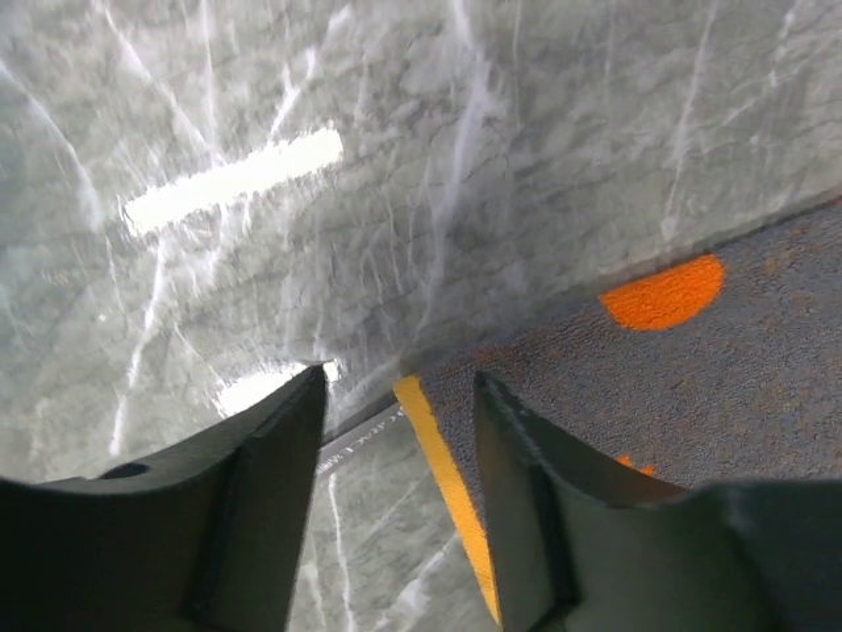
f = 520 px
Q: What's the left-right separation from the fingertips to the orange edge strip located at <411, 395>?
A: 3 mm to the right
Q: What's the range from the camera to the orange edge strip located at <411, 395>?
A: Around 177 mm
